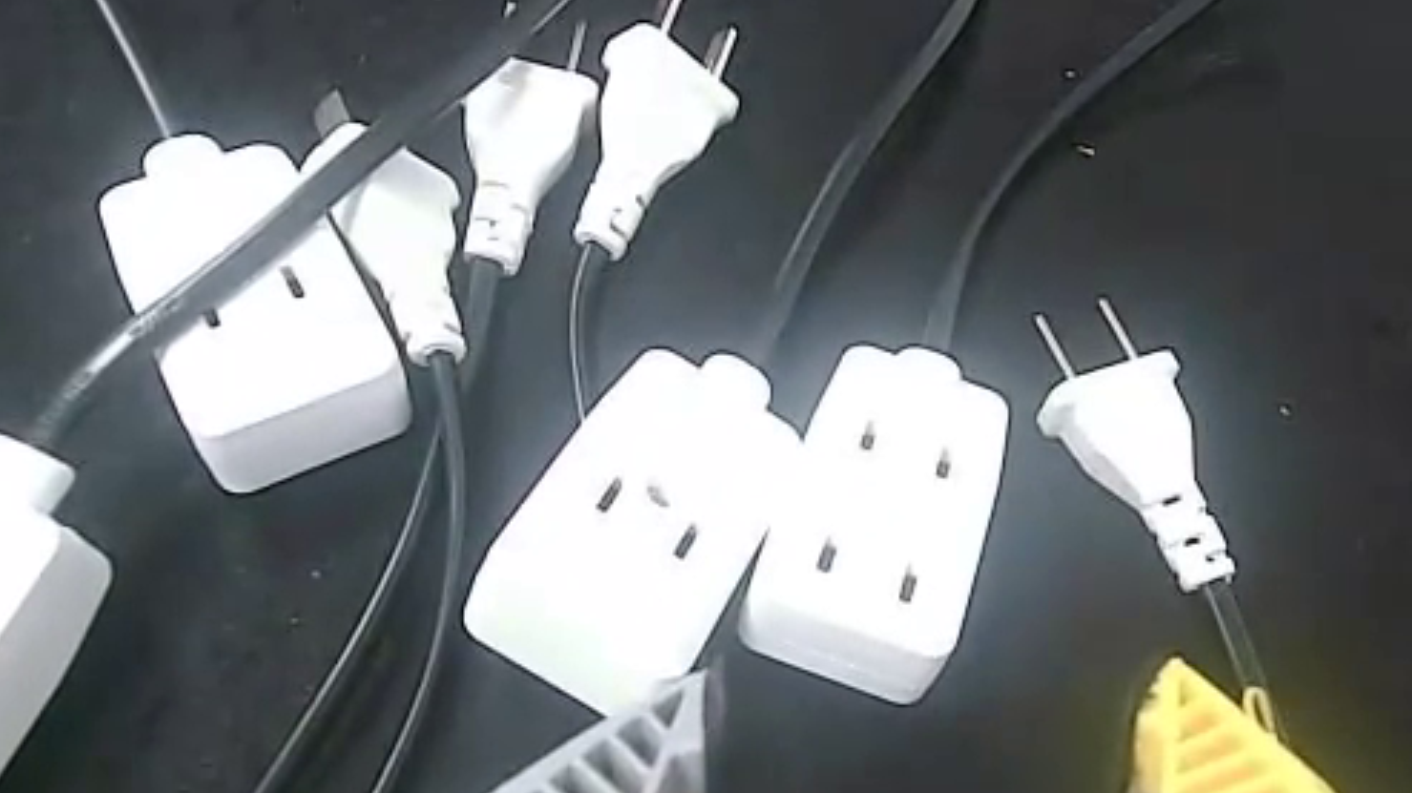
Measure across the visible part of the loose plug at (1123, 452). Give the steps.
Physical size ≈ 2.0 cm
Edges: (1078, 465), (1194, 433)
Size in pixels = √((1194 − 1078)² + (465 − 433)²) = 120 px
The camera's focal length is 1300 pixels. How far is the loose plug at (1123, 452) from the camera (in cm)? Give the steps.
Distance = focal length × physical size / size in pixels = 1300 × 2.0 / 120 = 21.7 cm
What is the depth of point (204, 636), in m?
0.186
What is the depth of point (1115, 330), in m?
0.238
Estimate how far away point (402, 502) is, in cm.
19.9
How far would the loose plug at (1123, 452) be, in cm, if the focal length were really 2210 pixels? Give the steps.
Distance = focal length × physical size / size in pixels = 2210 × 2.0 / 120 = 36.8 cm
